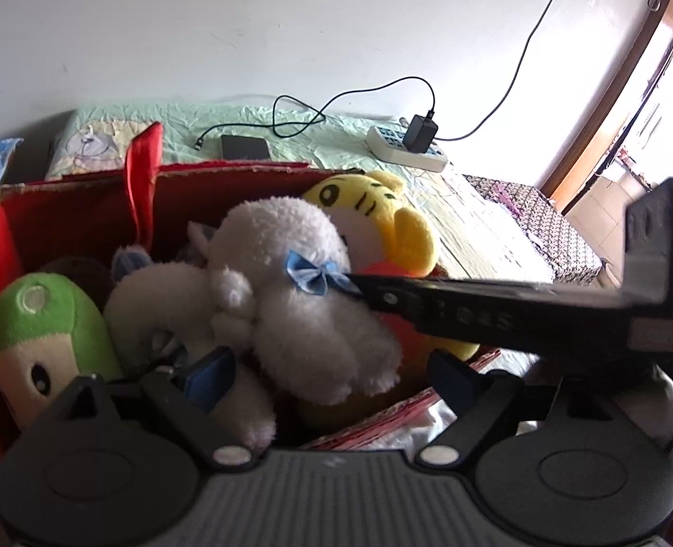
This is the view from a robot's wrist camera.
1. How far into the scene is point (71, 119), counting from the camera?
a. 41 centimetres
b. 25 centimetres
a
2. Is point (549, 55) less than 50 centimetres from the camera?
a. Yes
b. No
b
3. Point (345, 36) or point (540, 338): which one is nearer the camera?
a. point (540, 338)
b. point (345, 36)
a
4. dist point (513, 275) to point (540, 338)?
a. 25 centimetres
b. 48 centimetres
b
